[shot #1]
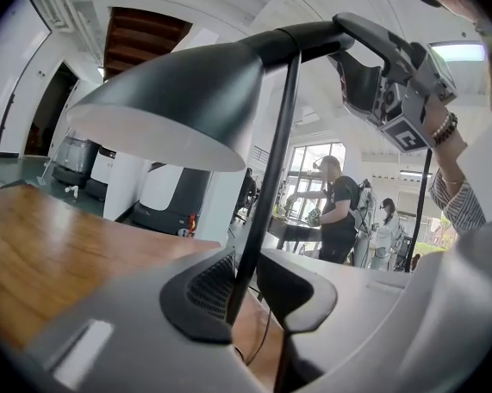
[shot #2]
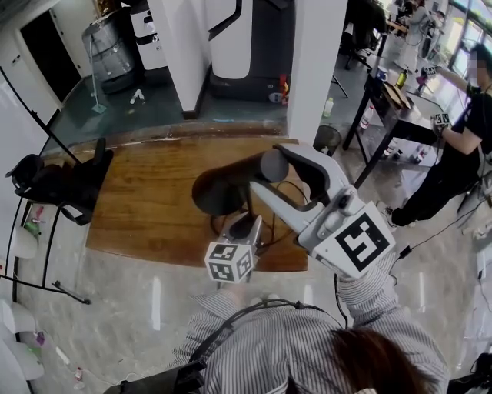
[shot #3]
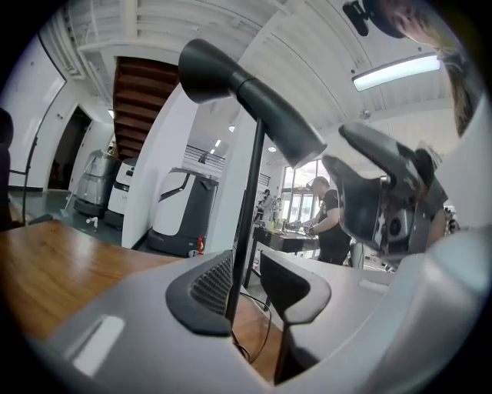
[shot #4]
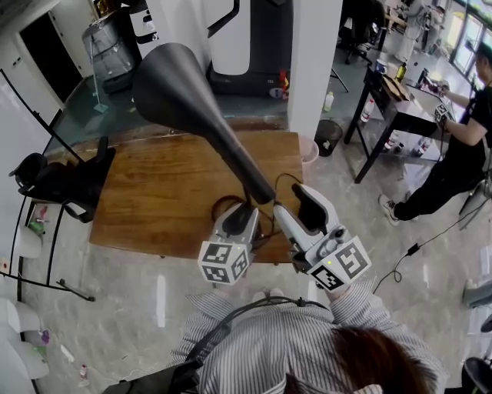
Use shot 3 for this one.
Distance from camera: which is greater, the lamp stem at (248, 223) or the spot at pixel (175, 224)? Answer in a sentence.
The spot at pixel (175, 224) lies farther out.
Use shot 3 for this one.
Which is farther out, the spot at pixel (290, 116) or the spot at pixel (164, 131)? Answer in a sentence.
That would be the spot at pixel (164, 131).
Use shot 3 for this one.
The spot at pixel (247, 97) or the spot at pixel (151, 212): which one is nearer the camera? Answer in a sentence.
I'd say the spot at pixel (247, 97).
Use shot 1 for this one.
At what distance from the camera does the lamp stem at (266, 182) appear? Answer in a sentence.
It's about 8.9 cm away.
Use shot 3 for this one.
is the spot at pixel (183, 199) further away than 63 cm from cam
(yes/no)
yes
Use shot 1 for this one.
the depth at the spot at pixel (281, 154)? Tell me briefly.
Roughly 8.8 cm.
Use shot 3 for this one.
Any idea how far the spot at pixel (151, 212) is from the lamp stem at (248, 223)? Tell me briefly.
Around 190.7 cm, point to point.
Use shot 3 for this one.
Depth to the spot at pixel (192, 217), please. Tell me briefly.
127.2 cm from the camera.
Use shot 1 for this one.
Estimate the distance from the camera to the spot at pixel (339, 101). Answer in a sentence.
The spot at pixel (339, 101) sits about 158.4 cm away.
